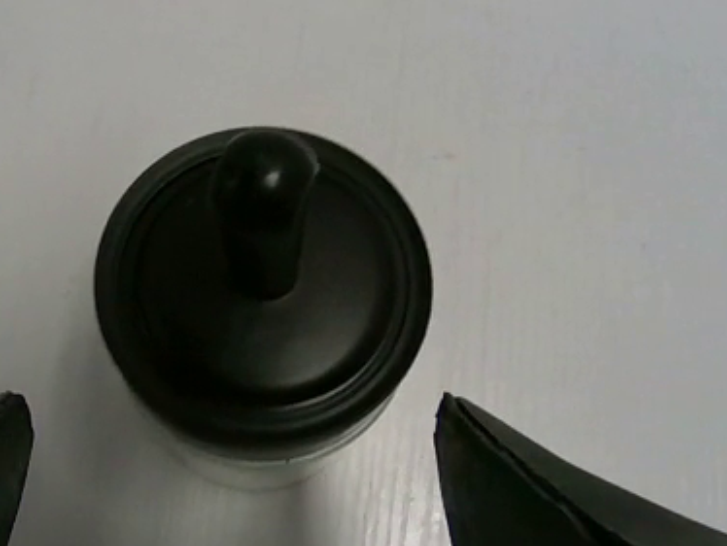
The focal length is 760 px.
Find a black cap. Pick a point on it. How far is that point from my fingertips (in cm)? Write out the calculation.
Where the fingertips would meet: pixel (230, 415), depth ≈ 14.9 cm
Black cap: pixel (263, 290), depth ≈ 12.9 cm
Forward = object depth - fingertip depth = 12.9 - 14.9 = -2.0 cm
Right of the fingertips ≈ 0.6 cm
Down from the fingertips ≈ -2.3 cm
Total distance = √(forward² + right² + down²) = √((-2.0)² + 0.6² + (-2.3)²) = 3.1 cm
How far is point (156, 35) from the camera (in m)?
0.270
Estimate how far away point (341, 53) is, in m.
0.270
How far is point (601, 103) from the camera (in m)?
0.267
